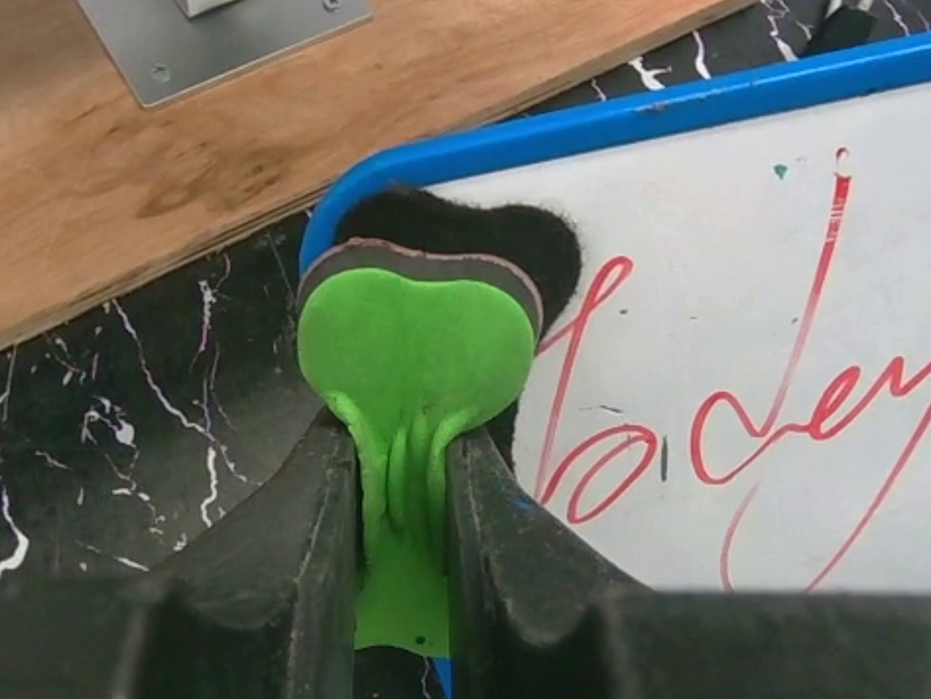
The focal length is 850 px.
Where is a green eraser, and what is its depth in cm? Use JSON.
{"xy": [420, 321], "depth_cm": 11.8}
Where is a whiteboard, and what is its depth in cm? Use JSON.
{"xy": [896, 382], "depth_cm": 14.3}
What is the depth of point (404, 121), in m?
0.33
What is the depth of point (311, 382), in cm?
12.3
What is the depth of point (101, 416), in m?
0.28
